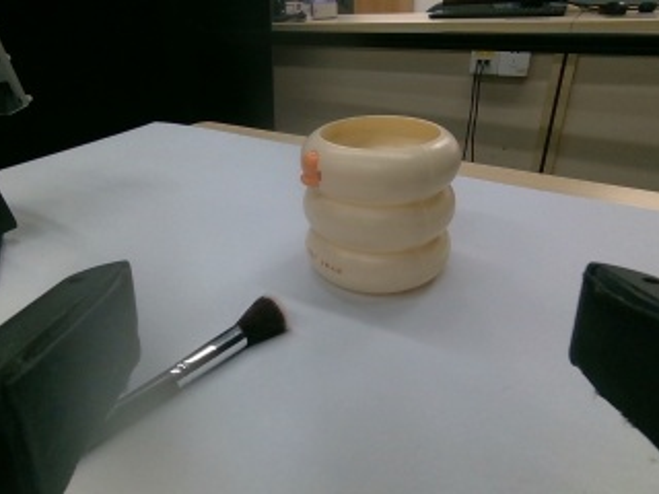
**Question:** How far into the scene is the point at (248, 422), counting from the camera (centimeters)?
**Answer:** Around 21.4 cm

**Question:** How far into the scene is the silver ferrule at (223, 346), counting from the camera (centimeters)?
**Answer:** Around 24.7 cm

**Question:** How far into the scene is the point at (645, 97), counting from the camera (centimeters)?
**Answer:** Around 127.4 cm

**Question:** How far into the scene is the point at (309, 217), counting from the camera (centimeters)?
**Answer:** Around 29.6 cm

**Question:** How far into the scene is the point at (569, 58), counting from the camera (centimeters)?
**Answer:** Around 131.5 cm

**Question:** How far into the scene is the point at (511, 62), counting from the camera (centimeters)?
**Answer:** Around 137.1 cm

